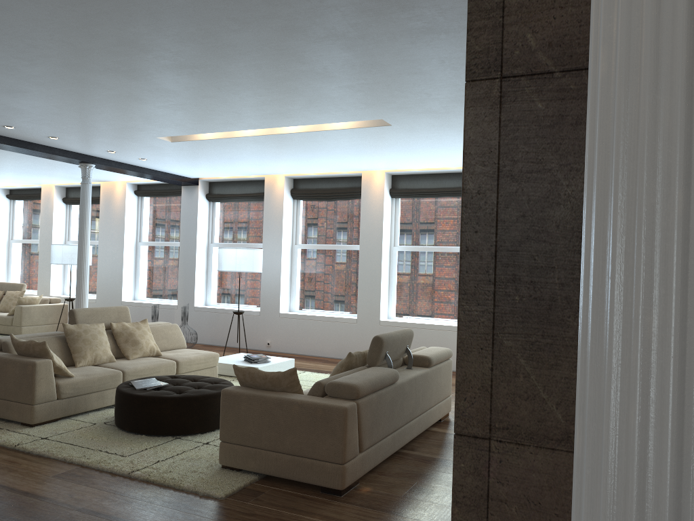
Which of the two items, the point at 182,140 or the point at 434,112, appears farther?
the point at 182,140

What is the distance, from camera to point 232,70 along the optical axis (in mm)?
4721

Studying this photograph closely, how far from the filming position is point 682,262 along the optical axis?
0.38 meters

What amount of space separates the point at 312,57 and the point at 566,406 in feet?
11.3

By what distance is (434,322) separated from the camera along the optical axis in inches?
369

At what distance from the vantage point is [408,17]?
361 cm

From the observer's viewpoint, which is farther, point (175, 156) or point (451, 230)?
point (451, 230)

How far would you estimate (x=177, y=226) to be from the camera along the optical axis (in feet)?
38.4

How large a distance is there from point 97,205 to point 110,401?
25.5 ft

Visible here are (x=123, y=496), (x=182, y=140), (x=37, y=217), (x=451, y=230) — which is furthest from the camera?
(x=37, y=217)

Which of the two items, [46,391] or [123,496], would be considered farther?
[46,391]

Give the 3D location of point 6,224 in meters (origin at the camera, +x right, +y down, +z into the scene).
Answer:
(-7.76, -0.81, 13.69)

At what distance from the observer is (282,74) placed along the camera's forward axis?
4.78m

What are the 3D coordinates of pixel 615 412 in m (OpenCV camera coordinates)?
(0.19, 0.10, 0.42)

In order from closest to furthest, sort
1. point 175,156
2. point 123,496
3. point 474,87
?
point 474,87, point 123,496, point 175,156

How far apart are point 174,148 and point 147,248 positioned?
14.5ft

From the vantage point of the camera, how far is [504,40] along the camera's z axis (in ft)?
5.51

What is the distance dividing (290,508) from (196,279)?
7.84m

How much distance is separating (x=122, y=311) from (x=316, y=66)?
13.0 ft

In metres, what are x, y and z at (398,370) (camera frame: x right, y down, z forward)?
(0.46, 0.97, 5.35)

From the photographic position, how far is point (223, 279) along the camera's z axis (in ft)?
36.6

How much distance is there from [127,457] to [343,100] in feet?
11.4

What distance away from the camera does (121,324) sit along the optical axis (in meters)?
6.79
